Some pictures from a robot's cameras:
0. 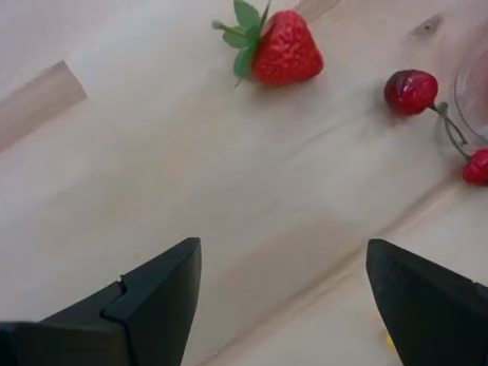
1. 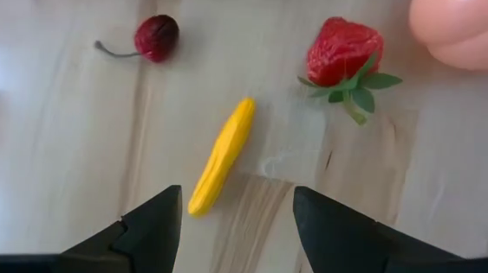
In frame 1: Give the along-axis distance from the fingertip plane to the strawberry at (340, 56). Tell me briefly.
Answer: 2.9 centimetres from the fingertips.
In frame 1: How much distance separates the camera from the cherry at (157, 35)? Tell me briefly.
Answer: Roughly 13.7 centimetres.
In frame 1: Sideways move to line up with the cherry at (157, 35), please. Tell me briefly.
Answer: About 3.8 centimetres to the left, I think.
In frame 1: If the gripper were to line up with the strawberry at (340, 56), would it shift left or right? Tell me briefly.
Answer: Hmm, right.
